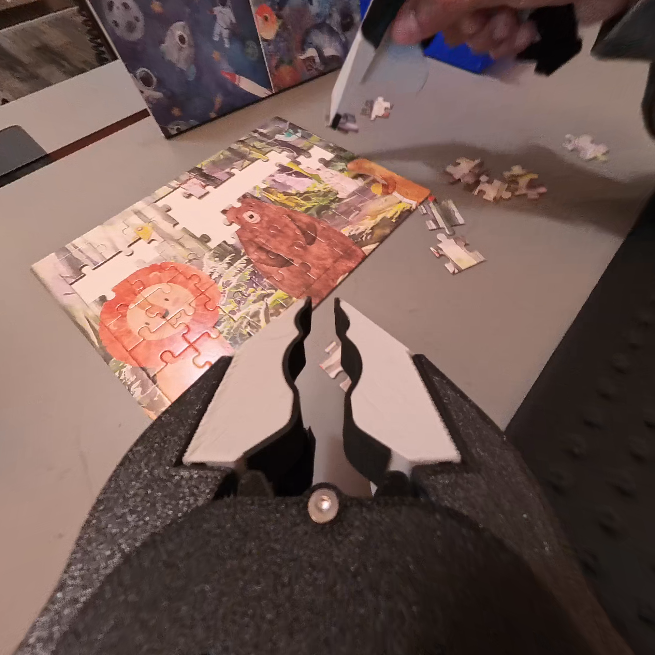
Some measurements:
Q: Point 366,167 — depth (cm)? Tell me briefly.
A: The distance from the camera to point 366,167 is 28.7 centimeters.
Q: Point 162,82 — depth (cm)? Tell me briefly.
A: The distance from the camera to point 162,82 is 29.0 centimeters.
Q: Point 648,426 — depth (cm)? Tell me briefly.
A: The distance from the camera to point 648,426 is 15.1 centimeters.
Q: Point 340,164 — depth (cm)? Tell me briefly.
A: The distance from the camera to point 340,164 is 29.1 centimeters.
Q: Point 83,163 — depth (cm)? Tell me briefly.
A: The distance from the camera to point 83,163 is 30.4 centimeters.
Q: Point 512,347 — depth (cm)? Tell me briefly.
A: The distance from the camera to point 512,347 is 19.5 centimeters.
